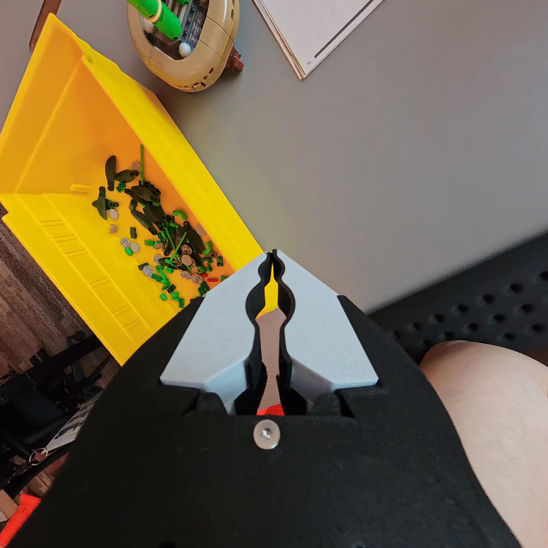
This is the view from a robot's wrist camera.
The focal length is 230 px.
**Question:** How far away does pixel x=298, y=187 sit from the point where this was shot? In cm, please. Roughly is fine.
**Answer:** 26 centimetres

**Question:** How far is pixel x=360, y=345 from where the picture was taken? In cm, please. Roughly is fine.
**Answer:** 7 centimetres

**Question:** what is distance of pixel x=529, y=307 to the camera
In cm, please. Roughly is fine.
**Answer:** 21 centimetres

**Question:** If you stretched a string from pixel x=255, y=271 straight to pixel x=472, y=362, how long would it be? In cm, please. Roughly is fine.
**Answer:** 20 centimetres

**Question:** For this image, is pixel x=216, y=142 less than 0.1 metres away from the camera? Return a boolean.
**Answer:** False

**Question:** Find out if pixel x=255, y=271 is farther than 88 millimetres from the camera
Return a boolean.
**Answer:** True

